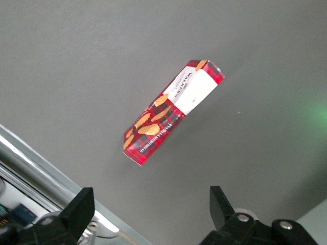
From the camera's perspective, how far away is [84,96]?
0.402 meters

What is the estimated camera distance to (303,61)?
0.455 m

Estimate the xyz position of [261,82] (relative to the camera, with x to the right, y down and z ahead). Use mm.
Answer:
(222, -97, 454)

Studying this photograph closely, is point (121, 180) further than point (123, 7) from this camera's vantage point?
Yes

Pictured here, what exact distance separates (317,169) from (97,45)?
653mm

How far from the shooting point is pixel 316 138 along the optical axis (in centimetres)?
52.6

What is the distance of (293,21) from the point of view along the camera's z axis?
1.387 feet

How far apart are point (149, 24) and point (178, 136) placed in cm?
24.1

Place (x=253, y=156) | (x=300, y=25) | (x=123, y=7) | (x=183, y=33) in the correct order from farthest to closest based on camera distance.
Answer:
(x=253, y=156) → (x=300, y=25) → (x=183, y=33) → (x=123, y=7)

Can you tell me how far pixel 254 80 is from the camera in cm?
44.9

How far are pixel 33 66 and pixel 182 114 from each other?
29.5 cm

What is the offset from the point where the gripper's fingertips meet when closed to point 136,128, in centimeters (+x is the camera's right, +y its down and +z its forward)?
(-4.5, -4.7, 23.0)

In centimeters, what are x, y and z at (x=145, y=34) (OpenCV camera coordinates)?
(-3.9, -17.7, 38.5)

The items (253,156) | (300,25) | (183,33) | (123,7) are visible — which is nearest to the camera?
(123,7)

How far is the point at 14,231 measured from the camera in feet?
0.322

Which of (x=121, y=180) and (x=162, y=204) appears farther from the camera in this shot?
(x=162, y=204)

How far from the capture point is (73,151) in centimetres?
43.1

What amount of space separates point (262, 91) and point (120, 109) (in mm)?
329

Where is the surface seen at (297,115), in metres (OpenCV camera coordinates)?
(0.334, -0.024, 0.495)

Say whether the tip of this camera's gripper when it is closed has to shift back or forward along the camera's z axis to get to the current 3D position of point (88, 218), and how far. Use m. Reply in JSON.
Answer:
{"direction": "back", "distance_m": 0.025}

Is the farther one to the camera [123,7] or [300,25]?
[300,25]

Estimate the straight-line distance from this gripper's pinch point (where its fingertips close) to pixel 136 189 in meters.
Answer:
0.341

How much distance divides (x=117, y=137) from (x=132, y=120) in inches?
2.05

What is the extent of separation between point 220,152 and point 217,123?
0.076 metres

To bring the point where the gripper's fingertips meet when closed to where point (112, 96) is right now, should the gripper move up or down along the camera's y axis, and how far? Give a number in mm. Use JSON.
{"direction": "up", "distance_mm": 111}

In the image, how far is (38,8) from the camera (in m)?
0.346

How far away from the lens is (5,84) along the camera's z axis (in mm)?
373
